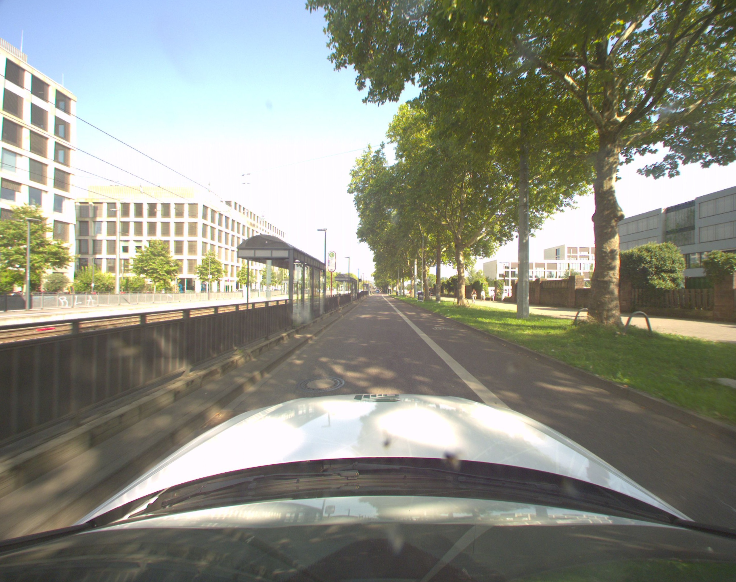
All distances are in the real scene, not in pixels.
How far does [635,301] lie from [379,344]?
17.9 meters

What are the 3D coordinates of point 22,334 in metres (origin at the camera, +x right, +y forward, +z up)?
(-12.28, 9.64, -1.56)

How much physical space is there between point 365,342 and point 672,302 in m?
17.2

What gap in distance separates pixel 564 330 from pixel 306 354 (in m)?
8.07

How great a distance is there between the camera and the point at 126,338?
638 cm

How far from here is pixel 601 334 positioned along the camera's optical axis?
7723mm

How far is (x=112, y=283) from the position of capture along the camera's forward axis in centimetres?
3766

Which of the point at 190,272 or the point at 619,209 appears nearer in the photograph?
the point at 619,209

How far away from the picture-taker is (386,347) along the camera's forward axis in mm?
7196

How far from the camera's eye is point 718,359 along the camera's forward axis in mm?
5293

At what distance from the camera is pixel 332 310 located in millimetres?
16493

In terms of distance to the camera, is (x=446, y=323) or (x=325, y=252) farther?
(x=325, y=252)

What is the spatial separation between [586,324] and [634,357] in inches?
126

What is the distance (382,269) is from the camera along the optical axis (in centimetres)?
6705

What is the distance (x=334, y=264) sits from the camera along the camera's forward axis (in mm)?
18233

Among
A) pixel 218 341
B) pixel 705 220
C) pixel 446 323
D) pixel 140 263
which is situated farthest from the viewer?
pixel 705 220

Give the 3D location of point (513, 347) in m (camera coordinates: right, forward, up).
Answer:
(3.54, 6.96, -1.44)

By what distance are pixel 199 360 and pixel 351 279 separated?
2535cm

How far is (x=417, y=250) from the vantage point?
3735 centimetres

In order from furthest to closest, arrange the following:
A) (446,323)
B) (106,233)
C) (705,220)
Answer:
(106,233) → (705,220) → (446,323)

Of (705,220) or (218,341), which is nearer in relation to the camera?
(218,341)

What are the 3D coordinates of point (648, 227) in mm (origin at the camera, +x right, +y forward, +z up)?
(50655, 50692, 11215)

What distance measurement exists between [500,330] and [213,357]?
832cm
